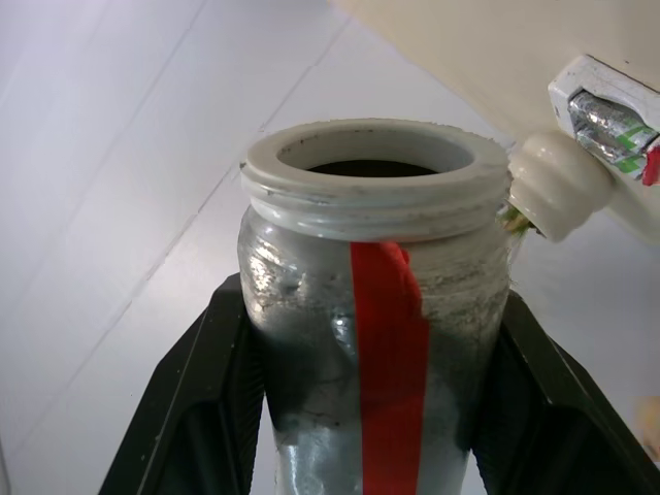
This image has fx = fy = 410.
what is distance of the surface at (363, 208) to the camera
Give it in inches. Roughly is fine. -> 2 inches from the camera.
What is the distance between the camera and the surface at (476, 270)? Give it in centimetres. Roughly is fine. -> That's 6 centimetres.
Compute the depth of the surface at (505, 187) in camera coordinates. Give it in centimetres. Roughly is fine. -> Estimated at 6 centimetres.
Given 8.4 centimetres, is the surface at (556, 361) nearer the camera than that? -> yes
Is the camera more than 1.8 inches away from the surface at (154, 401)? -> yes
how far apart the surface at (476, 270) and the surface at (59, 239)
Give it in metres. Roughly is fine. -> It comes to 0.95 metres.
